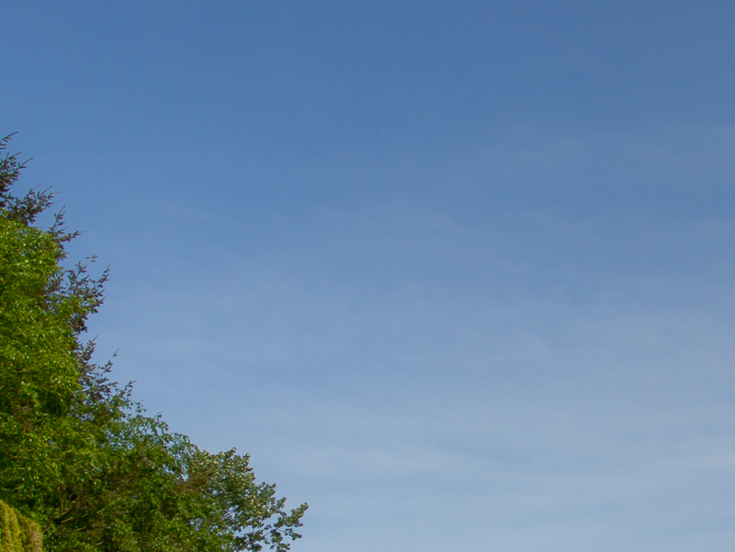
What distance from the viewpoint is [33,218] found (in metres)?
42.6

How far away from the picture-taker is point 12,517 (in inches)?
693

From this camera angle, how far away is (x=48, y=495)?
33.4 m

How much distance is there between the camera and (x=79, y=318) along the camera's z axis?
43.4 m

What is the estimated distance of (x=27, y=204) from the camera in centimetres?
4251

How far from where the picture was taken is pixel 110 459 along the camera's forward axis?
32.8 m
